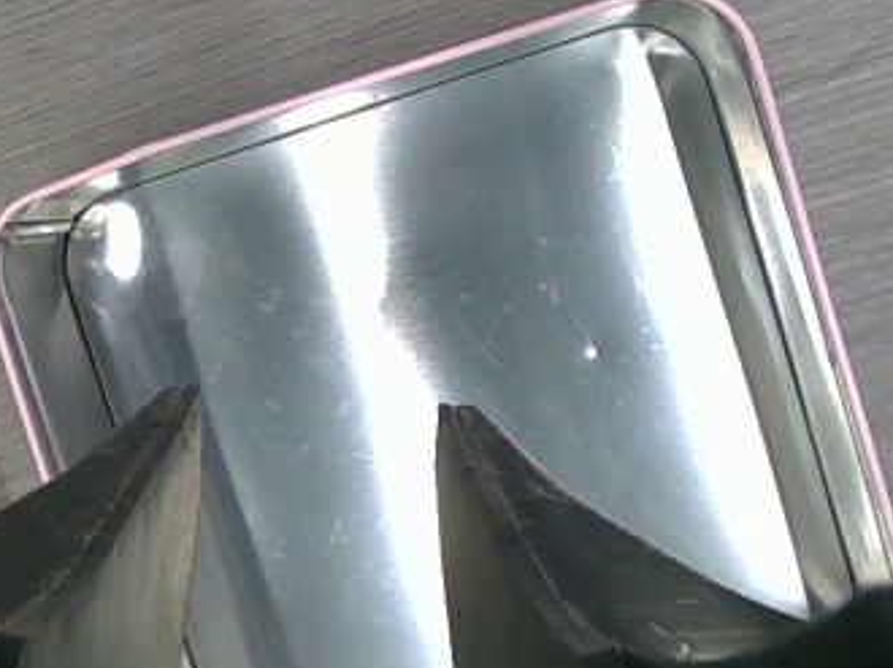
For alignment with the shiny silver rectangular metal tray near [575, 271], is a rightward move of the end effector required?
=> Yes
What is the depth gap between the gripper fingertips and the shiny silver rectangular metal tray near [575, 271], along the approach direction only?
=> Around 10 centimetres to go.
